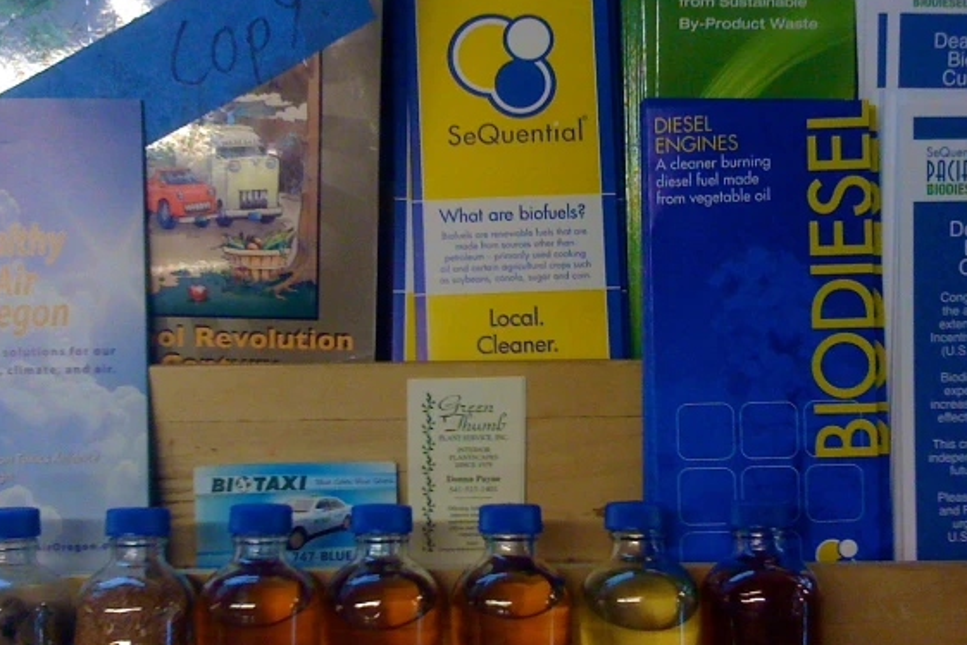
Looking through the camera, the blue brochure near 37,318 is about 762 mm away.
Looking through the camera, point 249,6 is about 777 mm away.
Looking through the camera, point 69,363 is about 759 mm away.
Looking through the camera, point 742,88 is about 778 mm away.
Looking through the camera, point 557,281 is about 778 mm away.
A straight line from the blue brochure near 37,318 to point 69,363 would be 24 mm long.
